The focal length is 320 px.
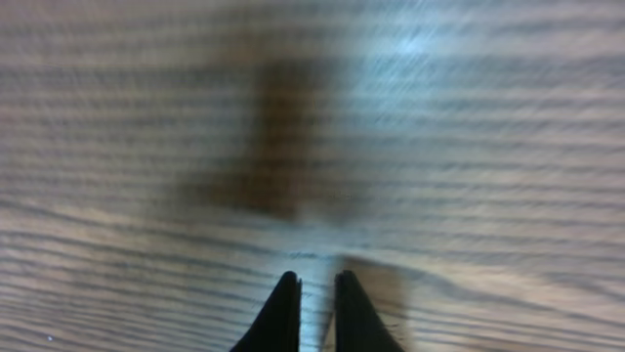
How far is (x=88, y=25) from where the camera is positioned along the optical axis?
0.100 meters

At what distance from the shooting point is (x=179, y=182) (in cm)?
11.1

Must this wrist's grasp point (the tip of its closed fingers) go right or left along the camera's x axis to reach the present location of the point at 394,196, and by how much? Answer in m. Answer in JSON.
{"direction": "right", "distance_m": 0.029}

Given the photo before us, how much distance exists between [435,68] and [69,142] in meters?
0.126

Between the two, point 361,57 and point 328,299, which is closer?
point 361,57

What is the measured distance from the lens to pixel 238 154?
0.357 ft

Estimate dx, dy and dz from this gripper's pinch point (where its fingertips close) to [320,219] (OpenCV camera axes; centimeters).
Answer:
(0.3, -1.8, 1.9)

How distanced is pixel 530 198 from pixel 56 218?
0.563ft

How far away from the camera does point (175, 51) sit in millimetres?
101

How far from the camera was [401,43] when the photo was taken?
0.101 m

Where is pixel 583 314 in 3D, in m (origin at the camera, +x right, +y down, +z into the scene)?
(0.106, 0.054, 0.123)

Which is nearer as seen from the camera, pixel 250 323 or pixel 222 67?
pixel 222 67

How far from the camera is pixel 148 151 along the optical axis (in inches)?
4.28

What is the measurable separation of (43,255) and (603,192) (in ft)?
0.677

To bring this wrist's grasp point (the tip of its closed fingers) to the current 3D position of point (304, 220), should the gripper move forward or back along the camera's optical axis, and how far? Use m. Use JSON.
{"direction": "forward", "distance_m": 0.019}

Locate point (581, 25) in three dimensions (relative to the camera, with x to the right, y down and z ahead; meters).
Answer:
(0.085, -0.048, 0.100)

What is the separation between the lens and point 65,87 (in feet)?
0.341

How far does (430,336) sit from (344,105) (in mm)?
97

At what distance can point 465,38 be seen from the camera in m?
0.100

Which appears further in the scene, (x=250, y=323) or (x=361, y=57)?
(x=250, y=323)

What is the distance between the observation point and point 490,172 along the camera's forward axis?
11.0 centimetres

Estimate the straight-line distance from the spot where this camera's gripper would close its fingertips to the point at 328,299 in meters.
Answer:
0.031

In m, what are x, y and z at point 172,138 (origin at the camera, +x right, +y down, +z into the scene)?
(-0.048, -0.013, 0.108)

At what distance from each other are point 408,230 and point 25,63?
141 millimetres

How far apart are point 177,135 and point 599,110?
0.468 feet
